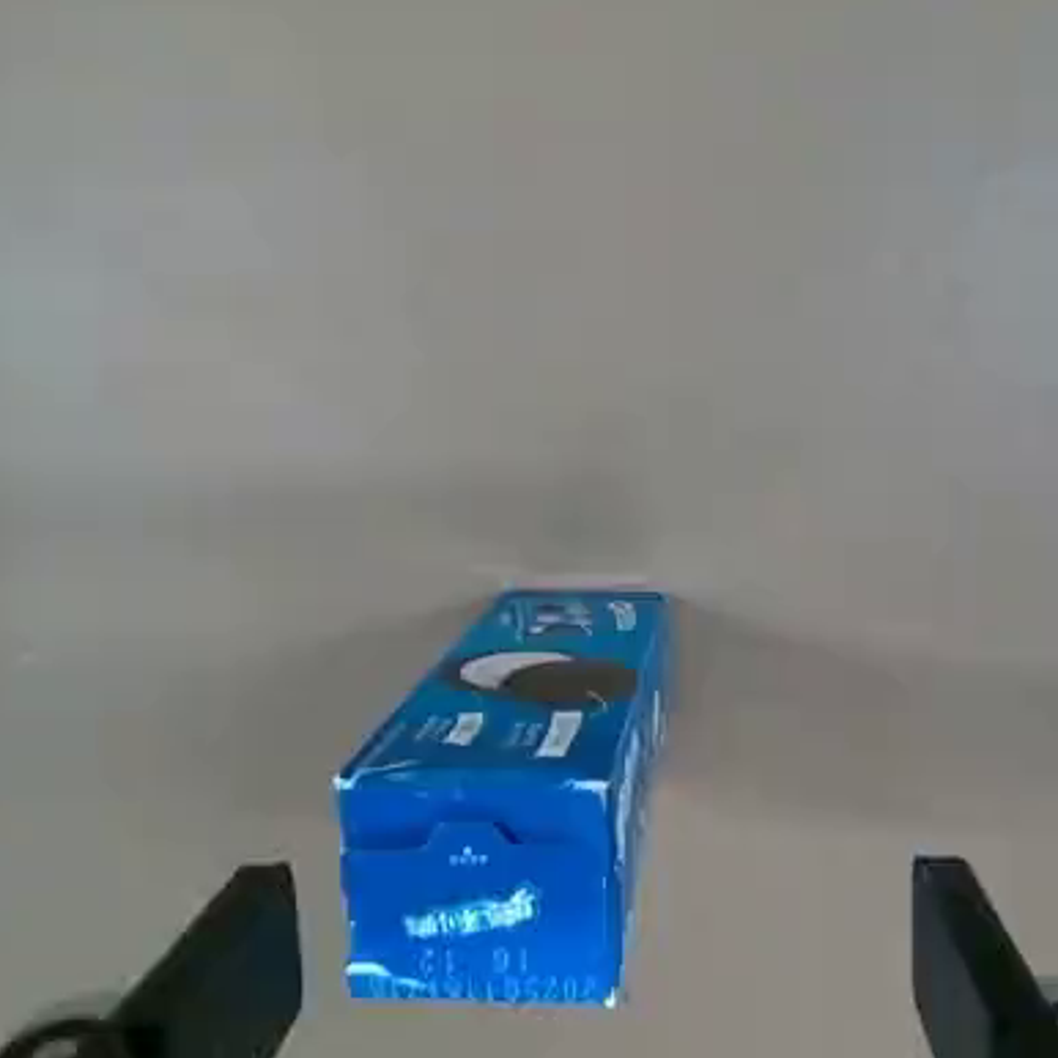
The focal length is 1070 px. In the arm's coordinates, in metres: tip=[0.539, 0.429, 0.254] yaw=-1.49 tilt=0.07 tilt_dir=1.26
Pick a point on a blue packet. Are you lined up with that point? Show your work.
Blue packet: pixel (513, 796)
Going straight down, the gripper lands at: (696, 586)
Error right in the image ≈ -0.031 m
Error up in the image ≈ -0.017 m
Image right, in the arm's axes = (cos(yaw), sin(yaw)) = (cos(-1.49), sin(-1.49)) = (0.081, -0.997)
Image up, in the arm's axes = (-sin(yaw), cos(yaw)) = (0.997, 0.081)
Move = error right × image right + error up × image up = -0.031 × (0.081, -0.997) + (-0.017) × (0.997, 0.081) = (-0.019, 0.030) m
Target = tip + move = (0.539, 0.429) + (-0.019, 0.030) = (0.520, 0.459) m
Distance to move = √((-0.019)² + 0.030²) = 0.036 m
Lined up (within 0.02 m)? 0.036 ≥ 0.02, so no
